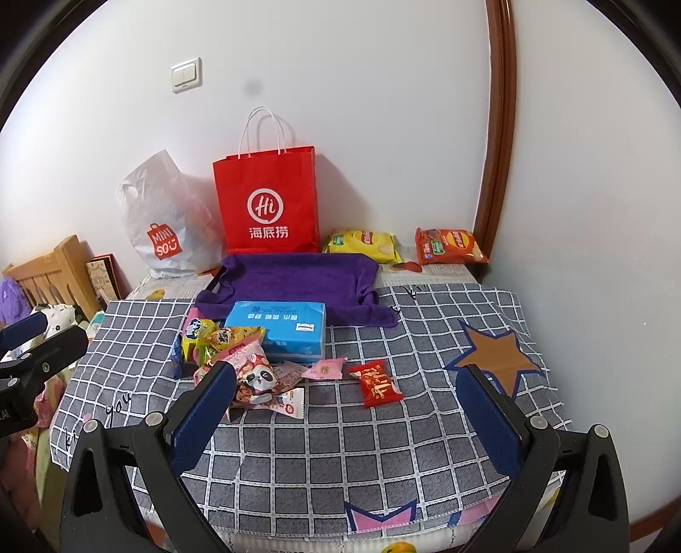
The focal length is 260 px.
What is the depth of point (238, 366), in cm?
28.7
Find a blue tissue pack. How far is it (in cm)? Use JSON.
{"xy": [296, 325], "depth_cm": 37.2}
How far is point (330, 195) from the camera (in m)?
0.65
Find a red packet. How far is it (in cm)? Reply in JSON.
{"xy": [379, 390], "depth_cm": 33.1}
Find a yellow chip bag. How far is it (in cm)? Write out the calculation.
Location: (374, 244)
Edge pixels: (327, 242), (396, 249)
Size in pixels = sqrt((396 - 327)**2 + (249 - 242)**2) = 69 px
Physical size ~ 17.1 cm
Depth = focal length * physical size / size in pixels = 260 * 17.1 / 69 = 64.4 cm
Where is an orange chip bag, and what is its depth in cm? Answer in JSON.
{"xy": [436, 244], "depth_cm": 64.6}
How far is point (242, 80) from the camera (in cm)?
44.1
